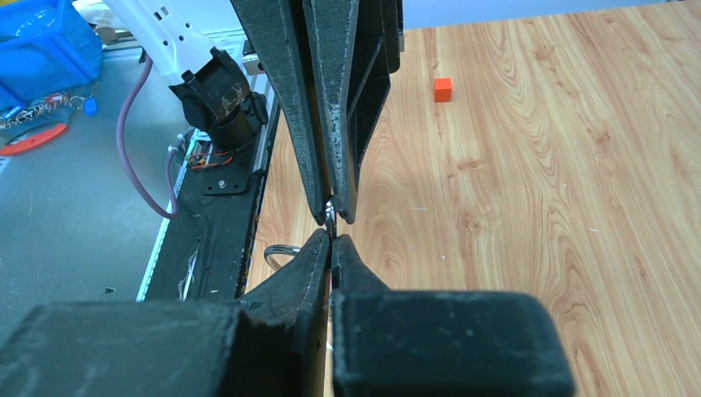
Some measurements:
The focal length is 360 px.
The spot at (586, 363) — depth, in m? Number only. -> 0.338
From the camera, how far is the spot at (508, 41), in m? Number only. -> 0.603
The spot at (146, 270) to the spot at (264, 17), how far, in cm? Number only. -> 44.2
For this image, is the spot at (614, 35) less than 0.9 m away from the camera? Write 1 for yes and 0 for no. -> 1
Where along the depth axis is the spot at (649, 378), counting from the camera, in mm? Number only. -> 325
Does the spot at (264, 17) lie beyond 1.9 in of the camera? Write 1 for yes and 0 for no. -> 1
